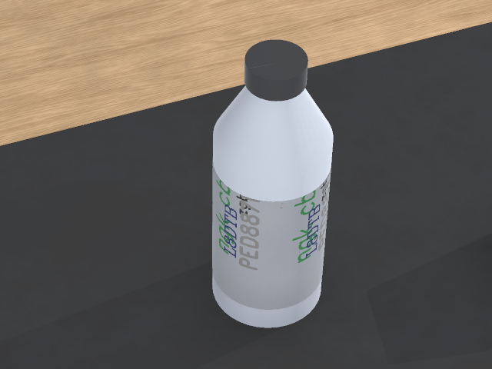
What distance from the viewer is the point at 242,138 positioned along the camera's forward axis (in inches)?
27.86

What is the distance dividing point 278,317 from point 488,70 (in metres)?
0.255

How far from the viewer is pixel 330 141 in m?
0.724

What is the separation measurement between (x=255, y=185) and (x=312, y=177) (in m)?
0.028

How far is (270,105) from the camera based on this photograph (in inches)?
27.47

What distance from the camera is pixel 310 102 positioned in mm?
711

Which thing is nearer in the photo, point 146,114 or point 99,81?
point 146,114

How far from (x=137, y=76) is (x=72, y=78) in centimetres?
8.4

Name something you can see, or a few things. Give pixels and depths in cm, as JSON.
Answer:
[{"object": "bottle", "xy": [270, 191], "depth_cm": 71.5}]

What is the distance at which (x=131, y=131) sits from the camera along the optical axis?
0.895 metres

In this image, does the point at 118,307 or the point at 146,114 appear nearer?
the point at 118,307

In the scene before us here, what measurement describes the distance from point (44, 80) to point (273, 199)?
1204 millimetres

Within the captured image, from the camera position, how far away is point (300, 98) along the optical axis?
27.69 inches

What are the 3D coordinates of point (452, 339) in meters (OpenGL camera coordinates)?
(0.110, -0.083, -0.784)

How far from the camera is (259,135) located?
0.703 metres

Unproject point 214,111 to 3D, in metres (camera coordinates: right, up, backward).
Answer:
(-0.020, 0.045, -0.909)

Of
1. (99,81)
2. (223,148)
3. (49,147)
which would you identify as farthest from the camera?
(99,81)

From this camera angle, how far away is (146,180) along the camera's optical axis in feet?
2.840
